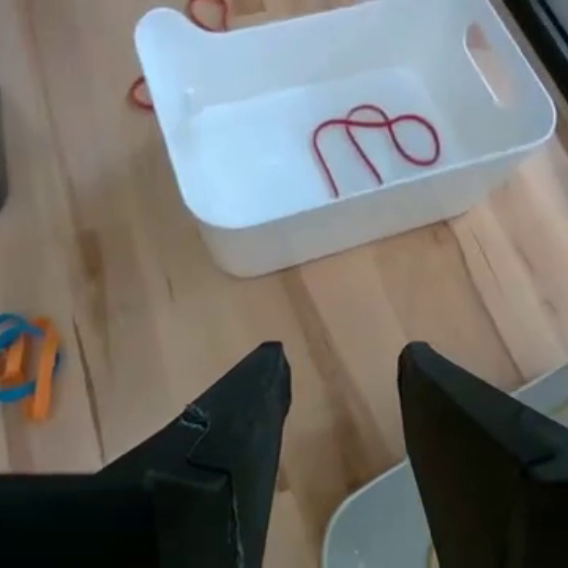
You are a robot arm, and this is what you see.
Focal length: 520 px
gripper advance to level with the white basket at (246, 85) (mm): 262
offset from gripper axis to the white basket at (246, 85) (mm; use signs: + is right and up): (-48, +57)
